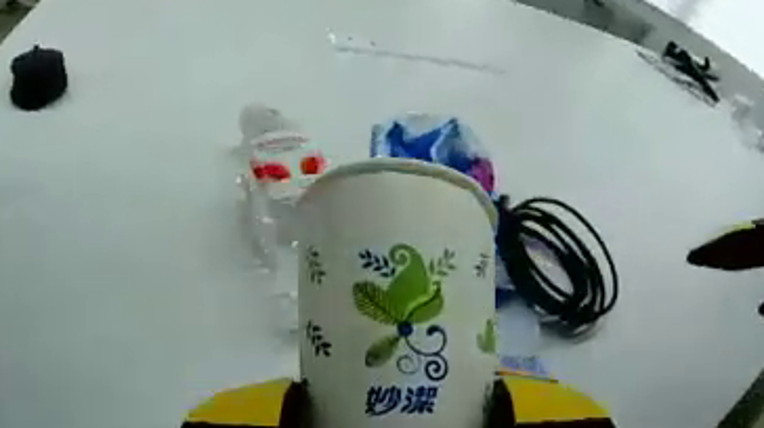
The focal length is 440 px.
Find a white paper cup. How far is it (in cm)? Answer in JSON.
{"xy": [397, 353], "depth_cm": 9.6}
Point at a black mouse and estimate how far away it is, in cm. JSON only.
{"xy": [38, 70], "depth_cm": 29.4}
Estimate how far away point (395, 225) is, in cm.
10.9
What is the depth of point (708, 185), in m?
0.621
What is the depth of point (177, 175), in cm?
30.0
